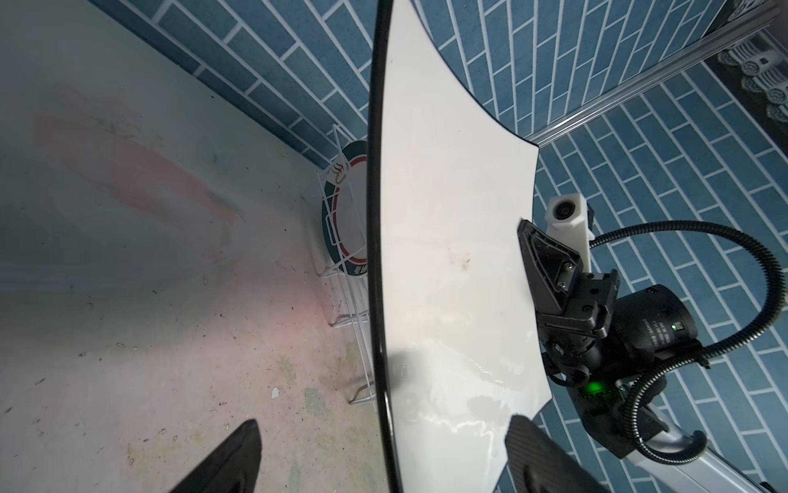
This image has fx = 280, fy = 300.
whats the distance gripper tips -> the round plate @ <346, 178>
(in mm) Number only. -> 412
